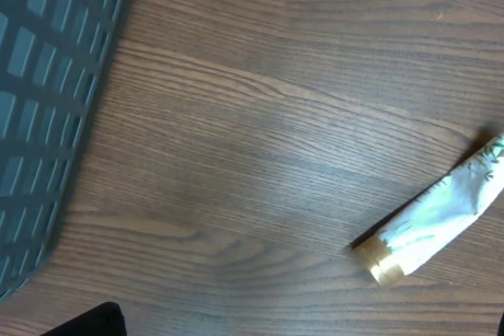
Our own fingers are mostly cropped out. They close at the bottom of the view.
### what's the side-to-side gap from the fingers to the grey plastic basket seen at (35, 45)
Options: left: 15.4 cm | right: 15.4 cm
left: 15.4 cm

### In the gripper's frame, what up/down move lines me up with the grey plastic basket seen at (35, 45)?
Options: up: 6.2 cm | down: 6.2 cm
up: 6.2 cm

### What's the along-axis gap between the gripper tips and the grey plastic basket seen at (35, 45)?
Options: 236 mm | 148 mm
148 mm

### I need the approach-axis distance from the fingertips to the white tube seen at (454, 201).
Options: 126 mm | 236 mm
236 mm

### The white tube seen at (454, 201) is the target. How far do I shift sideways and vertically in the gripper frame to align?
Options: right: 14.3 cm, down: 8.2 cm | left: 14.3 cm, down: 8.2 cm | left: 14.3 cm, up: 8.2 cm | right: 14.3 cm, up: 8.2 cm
right: 14.3 cm, down: 8.2 cm

